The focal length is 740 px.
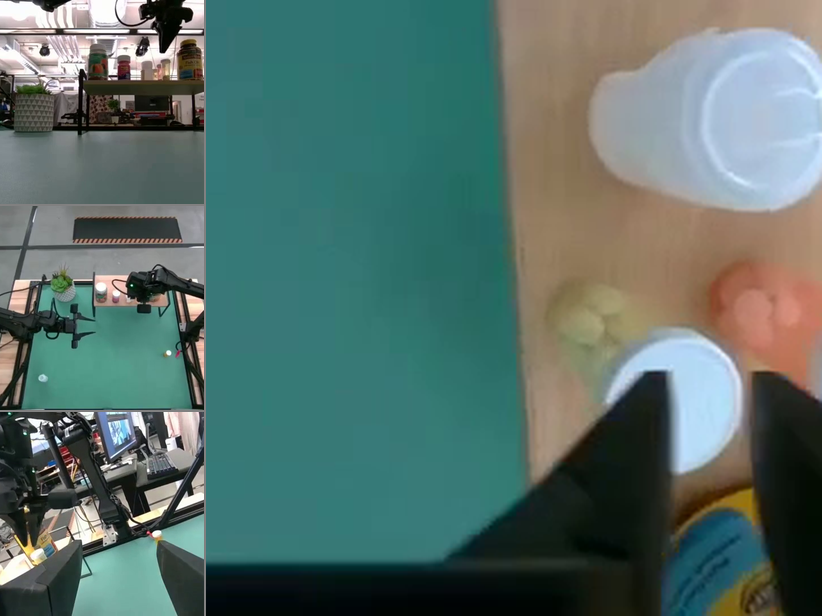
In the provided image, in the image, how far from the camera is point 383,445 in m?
0.20

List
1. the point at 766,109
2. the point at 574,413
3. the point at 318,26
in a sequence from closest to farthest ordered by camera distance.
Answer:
1. the point at 766,109
2. the point at 318,26
3. the point at 574,413

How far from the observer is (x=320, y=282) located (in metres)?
0.18

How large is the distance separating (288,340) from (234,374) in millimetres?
14

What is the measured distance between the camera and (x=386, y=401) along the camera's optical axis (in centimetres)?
19.2

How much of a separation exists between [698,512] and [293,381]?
10.8 centimetres

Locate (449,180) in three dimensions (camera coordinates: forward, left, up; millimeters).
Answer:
(180, 14, 31)

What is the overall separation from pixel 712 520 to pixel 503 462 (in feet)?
0.19

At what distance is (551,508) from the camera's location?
67 mm

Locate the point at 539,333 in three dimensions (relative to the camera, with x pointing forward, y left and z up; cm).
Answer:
(18.6, -0.7, -0.6)

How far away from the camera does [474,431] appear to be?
19.5 cm

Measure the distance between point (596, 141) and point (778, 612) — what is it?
11.4 centimetres

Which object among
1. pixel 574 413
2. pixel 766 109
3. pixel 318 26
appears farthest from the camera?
pixel 574 413

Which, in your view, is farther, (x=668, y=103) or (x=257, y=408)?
(x=257, y=408)

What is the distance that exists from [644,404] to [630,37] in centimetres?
11.4

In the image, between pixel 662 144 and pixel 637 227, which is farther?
pixel 637 227

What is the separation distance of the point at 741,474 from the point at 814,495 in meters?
0.13

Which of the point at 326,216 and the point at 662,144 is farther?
the point at 326,216

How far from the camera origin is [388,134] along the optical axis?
17.7 centimetres

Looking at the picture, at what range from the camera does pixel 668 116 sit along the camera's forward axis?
12.5 cm

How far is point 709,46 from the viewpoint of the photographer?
120 mm

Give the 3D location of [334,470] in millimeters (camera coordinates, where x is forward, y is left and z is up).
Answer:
(195, 43, -40)

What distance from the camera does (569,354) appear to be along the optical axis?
18.6cm
